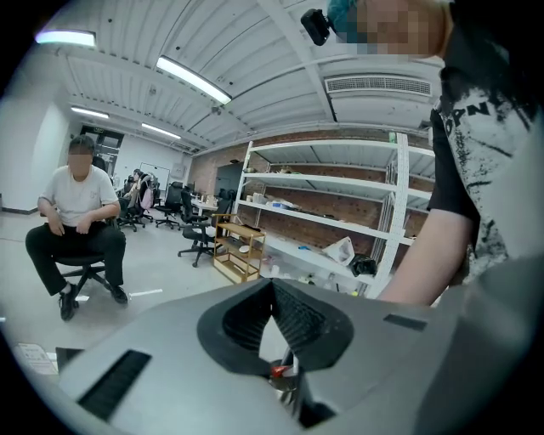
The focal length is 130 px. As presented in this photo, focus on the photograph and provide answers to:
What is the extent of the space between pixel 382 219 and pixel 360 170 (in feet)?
2.445

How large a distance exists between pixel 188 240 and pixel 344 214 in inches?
115.30

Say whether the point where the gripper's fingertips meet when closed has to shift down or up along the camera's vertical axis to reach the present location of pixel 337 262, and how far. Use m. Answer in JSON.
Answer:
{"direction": "down", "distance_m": 0.425}

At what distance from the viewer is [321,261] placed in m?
1.233

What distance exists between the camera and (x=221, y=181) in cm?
274.9

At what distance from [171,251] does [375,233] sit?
2.727 meters

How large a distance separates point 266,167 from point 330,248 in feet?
6.081

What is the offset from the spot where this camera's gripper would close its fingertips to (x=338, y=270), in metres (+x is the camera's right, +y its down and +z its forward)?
(0.653, 0.469, 0.997)

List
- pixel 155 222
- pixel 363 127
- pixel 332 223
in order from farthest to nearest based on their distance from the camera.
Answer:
pixel 155 222 → pixel 363 127 → pixel 332 223

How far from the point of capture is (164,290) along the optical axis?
96.7 cm

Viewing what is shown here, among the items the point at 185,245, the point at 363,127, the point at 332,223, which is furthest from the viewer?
the point at 185,245

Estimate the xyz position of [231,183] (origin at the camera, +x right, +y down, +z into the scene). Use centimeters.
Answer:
(-79.4, -69.2, 251.1)

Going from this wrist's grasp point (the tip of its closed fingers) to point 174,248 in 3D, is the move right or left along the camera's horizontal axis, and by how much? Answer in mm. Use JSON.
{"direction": "left", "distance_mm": 1663}

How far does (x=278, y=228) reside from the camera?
88.97 inches

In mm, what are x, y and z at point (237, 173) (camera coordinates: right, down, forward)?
(-649, -852, 2412)

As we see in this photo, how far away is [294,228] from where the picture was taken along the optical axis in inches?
82.55

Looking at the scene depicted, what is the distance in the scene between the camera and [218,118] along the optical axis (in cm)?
255.3

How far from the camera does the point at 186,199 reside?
254.8 centimetres

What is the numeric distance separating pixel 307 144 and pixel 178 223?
3519 mm

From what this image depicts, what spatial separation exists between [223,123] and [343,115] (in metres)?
2.787

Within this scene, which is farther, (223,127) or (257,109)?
(223,127)

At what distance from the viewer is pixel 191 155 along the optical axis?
14.961 ft

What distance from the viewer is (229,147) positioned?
3.411 metres

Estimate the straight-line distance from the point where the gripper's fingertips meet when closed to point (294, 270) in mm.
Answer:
1955

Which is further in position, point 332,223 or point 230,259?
point 230,259

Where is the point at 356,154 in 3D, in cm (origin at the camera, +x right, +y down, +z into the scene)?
(102.2, -74.7, 126.8)

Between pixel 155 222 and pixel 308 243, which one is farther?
pixel 155 222
